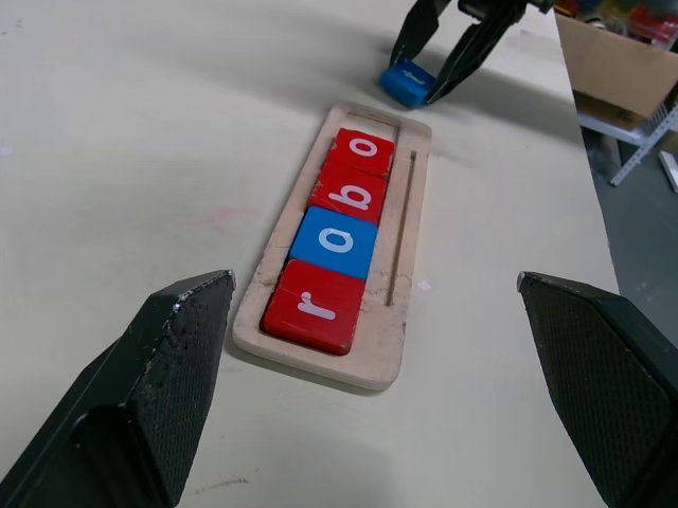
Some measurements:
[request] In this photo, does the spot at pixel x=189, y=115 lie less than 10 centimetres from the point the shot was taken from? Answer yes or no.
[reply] No.
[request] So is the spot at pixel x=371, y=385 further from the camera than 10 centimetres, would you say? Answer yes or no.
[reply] Yes.
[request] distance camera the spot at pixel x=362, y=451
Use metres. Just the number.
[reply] 0.134
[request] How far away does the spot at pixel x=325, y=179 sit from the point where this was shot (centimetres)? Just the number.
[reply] 19.9
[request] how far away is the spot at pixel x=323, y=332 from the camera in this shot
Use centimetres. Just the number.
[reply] 14.7
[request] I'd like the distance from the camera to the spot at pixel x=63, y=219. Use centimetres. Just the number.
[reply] 16.7
